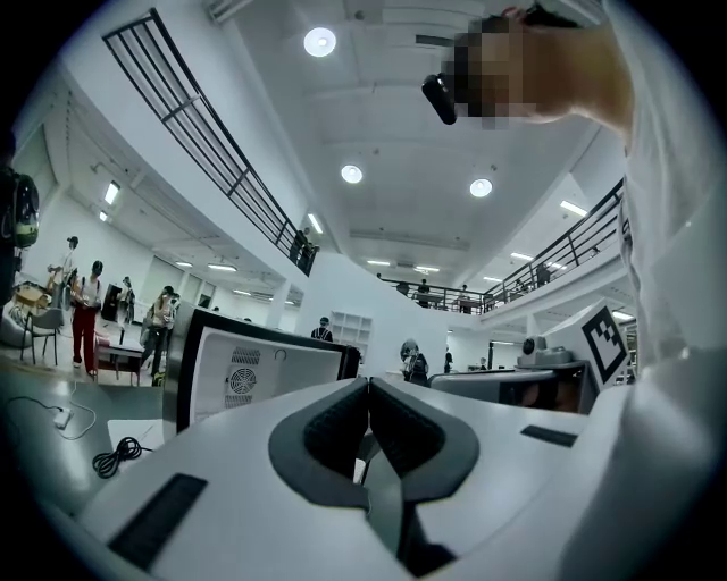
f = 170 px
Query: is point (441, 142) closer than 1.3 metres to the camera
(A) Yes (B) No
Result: B
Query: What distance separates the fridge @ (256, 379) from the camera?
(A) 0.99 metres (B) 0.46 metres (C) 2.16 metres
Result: B
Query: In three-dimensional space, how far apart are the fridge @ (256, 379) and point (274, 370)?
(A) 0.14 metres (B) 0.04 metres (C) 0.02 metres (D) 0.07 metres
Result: D
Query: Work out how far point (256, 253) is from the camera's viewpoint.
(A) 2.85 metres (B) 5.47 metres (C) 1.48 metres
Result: A
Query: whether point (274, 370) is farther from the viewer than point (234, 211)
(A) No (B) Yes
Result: A
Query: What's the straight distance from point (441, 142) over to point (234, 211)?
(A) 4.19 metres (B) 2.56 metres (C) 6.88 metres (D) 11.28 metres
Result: A
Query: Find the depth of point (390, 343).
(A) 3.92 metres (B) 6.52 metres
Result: A
